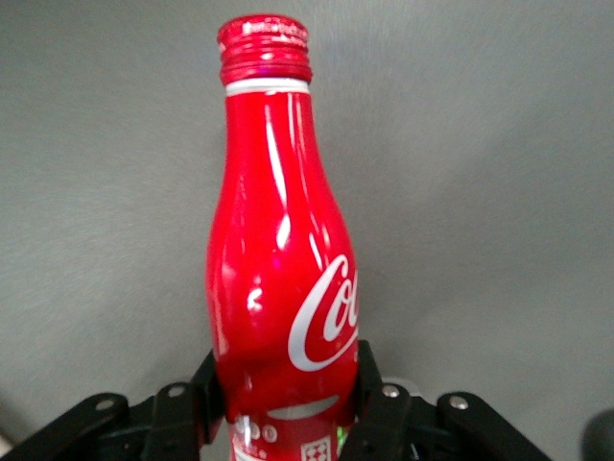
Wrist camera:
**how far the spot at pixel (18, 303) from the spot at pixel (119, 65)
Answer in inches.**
4.9 inches

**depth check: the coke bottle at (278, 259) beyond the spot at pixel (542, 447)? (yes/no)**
No

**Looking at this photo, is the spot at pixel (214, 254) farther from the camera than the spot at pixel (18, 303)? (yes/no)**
No

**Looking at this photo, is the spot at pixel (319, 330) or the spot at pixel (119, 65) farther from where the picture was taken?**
The spot at pixel (119, 65)

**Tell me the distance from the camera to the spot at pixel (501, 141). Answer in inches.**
7.3 inches

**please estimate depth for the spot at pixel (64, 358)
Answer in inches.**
7.3 inches

